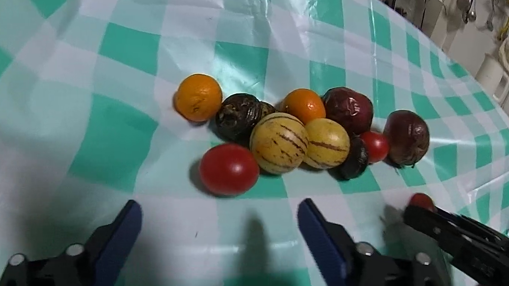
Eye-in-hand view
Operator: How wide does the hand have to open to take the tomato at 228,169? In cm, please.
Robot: roughly 3.8cm
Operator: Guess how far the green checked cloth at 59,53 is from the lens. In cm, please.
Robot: roughly 12.1cm
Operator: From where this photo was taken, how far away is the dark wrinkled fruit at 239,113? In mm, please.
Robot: roughly 183mm
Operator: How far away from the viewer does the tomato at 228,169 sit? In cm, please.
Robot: roughly 14.3cm
